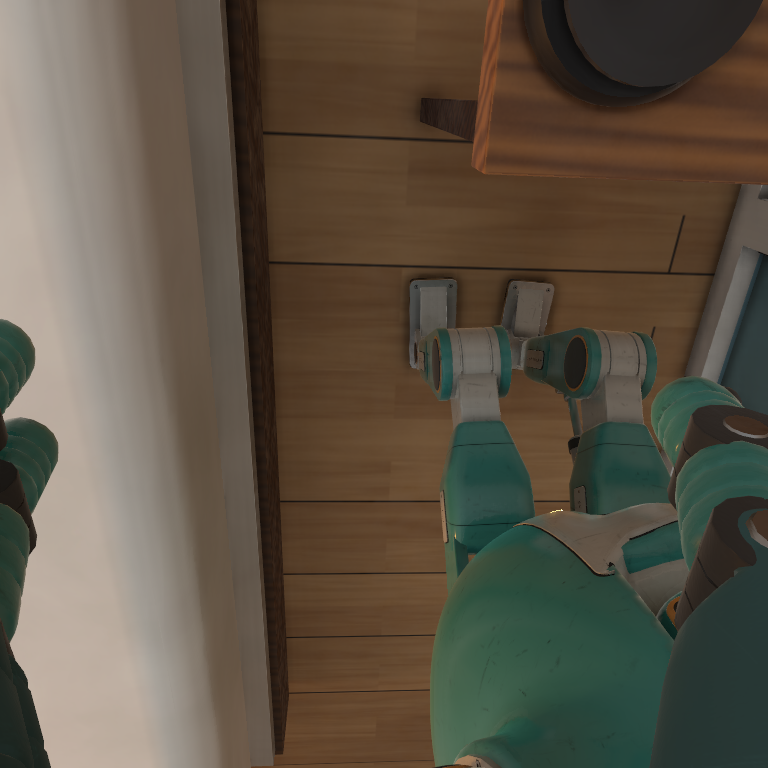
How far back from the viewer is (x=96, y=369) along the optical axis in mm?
542

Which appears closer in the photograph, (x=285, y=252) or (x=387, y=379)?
(x=285, y=252)

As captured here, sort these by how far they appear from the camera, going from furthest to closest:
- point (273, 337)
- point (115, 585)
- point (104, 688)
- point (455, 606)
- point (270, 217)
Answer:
point (273, 337) > point (270, 217) > point (104, 688) > point (115, 585) > point (455, 606)

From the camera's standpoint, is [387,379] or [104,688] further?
[387,379]

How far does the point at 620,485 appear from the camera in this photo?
2.424 ft

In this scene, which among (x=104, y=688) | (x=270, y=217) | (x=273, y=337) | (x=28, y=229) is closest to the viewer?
(x=28, y=229)

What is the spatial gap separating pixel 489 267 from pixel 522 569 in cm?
82.9

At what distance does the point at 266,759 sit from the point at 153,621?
3.382 ft

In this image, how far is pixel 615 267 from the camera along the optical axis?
121.5cm

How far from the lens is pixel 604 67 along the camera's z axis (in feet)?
0.956

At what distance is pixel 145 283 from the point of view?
0.545 m

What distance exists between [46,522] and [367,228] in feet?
2.549

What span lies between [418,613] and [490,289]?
0.951 meters

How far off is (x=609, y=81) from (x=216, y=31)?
643mm

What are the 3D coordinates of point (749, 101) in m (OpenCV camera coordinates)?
(0.215, -0.166, 0.342)

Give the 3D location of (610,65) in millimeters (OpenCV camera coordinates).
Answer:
(113, -159, 290)

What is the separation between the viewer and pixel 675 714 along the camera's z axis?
0.061m

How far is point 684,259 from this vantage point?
1.216 m

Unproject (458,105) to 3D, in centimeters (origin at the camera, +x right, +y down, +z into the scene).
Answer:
(8.9, -33.4, 69.5)

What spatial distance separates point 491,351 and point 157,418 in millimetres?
434

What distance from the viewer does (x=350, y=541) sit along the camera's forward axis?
1506 millimetres

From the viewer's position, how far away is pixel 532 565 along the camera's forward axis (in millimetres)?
474

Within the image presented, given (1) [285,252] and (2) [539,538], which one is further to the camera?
(1) [285,252]
